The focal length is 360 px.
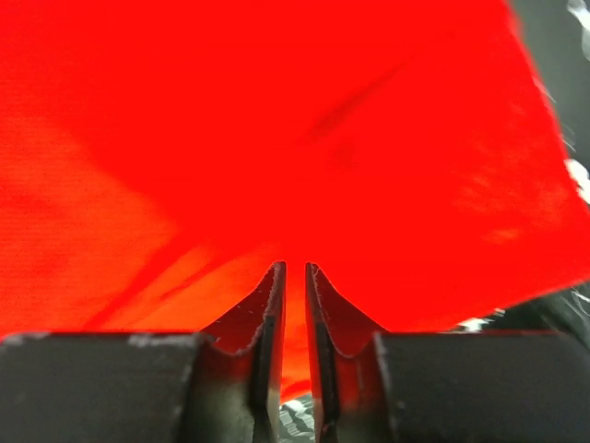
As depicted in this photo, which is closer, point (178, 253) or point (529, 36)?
point (529, 36)

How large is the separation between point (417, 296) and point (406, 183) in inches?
2.69

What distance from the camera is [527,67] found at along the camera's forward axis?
146mm

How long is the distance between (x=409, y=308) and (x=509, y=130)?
0.105 m

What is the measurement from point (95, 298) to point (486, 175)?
0.223 m

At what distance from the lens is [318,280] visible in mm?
125

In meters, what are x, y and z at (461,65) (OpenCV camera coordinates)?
(0.067, -0.066, 0.148)

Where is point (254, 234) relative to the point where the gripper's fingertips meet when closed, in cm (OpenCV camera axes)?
(-2.1, -1.4, 4.0)

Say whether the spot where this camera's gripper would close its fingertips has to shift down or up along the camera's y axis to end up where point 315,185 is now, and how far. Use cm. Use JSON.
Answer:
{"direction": "up", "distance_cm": 3.9}

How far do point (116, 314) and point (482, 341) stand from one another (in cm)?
22.5

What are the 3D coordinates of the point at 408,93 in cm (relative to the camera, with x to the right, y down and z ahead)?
(4.8, -5.7, 15.5)

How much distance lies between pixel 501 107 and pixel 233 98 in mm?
116

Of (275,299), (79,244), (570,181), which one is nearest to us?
(275,299)

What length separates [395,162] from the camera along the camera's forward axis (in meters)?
0.169

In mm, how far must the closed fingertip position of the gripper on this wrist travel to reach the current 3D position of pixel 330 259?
48

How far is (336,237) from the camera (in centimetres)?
18.8

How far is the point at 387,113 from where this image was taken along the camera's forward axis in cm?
15.9

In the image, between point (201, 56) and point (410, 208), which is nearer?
point (201, 56)

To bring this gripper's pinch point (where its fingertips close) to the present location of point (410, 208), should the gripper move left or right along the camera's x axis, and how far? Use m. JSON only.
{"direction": "right", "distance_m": 0.057}

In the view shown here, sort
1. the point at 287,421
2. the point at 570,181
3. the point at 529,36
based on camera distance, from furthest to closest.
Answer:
the point at 287,421 → the point at 570,181 → the point at 529,36

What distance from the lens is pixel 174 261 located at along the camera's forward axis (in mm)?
198

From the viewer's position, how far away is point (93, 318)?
8.60 inches

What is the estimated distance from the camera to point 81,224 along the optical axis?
0.190 metres

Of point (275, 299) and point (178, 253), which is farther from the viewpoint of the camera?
point (178, 253)

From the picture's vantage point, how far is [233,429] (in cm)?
5.9

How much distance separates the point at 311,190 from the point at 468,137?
7.6cm

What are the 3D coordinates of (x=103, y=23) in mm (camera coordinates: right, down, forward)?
(-80, -83, 147)
